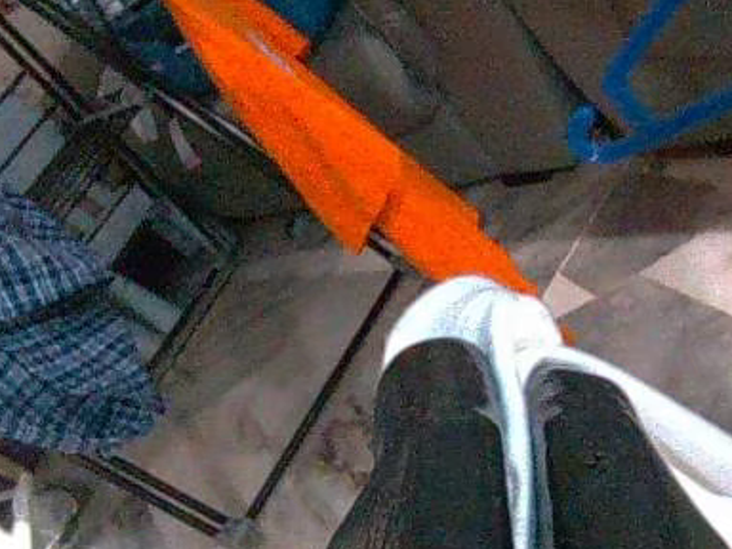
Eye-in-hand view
**How far back from the lens is the spot at pixel 704,178?**
98.9 cm or so.

**Find the distance between the spot at pixel 347,191 and the camera.**
The depth is 71.4 cm.

**Find the depth of the spot at pixel 696,361.**
About 83.2 cm.

**The spot at pixel 347,191 is how far from the spot at pixel 319,111?**
The distance is about 7.5 cm.

**i need the depth for the spot at pixel 134,378**
Somewhere near 73.8 cm.

**From the camera's point of view, which is nearer: the spot at pixel 277,454 or the spot at pixel 319,111?**
I'd say the spot at pixel 319,111.

